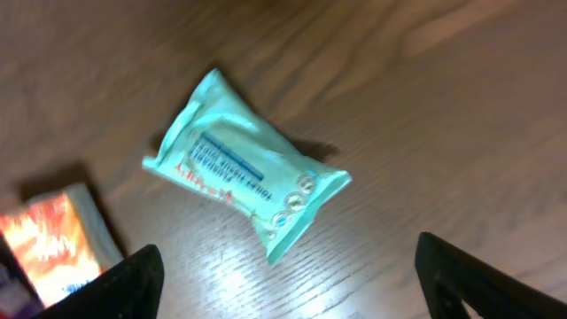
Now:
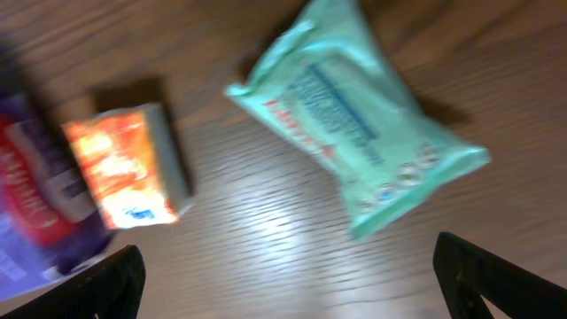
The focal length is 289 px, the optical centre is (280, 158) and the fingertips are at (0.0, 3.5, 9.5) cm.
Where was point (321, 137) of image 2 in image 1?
[220, 186]
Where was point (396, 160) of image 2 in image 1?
[282, 193]
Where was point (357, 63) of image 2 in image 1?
[238, 126]
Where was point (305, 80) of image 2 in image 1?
[198, 145]
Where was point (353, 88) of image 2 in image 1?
[238, 145]
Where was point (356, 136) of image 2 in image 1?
[246, 181]
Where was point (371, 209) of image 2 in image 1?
[274, 235]
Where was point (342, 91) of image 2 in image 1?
[228, 149]
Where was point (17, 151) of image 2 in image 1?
out of view
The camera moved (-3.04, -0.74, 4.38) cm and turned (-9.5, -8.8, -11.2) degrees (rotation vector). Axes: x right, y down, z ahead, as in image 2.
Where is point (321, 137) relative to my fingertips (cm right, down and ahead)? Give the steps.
Match in image 1: (220, 186)
Lens distortion: small
Corrected for the turn = (220, 186) rotated by (9.5, 8.8, 11.2) degrees = (265, 130)
Parallax in x = 265 - 321 = -56 px
Pixels from centre = 265 - 280 = -15 px
Depth = (focal length · move right - pixels from centre · move ahead) / parallax = (289 · (-3.04) - (-15) · 4.38) / (-56) = (-878.56 - (-65.7)) / (-56) = -812.86 / (-56) = 14.5 cm
Right of the camera = (x - centre x) · depth / focal length = (321 - 280) · 14.5 / 289 = 2.1 cm
Down from the camera = (y - centre y) · depth / focal length = (137 - 158) · 14.5 / 289 = -1.1 cm
From the fingertips = (right, down, depth) - fingertips = (2.1, -1.1, 14.5) - (0.0, 3.5, 9.5) = (2.1, -4.6, 5.0) cm
Between the fingers? no
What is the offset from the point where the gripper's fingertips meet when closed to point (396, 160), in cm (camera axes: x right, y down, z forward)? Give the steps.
Match in image 1: (282, 193)
Lens distortion: small
Corrected for the turn = (282, 193) rotated by (9.5, 8.8, 11.2) degrees = (324, 149)
Parallax in x = 324 - 396 = -72 px
Pixels from centre = 324 - 280 = 44 px
Depth = (focal length · move right - pixels from centre · move ahead) / parallax = (289 · (-3.04) - 44 · 4.38) / (-72) = (-878.56 - 192.72) / (-72) = -1071.28 / (-72) = 14.9 cm
Right of the camera = (x - centre x) · depth / focal length = (396 - 280) · 14.9 / 289 = 6.0 cm
Down from the camera = (y - centre y) · depth / focal length = (160 - 158) · 14.9 / 289 = 0.1 cm
From the fingertips = (right, down, depth) - fingertips = (6.0, 0.1, 14.9) - (0.0, 3.5, 9.5) = (6.0, -3.4, 5.4) cm
Between the fingers? no
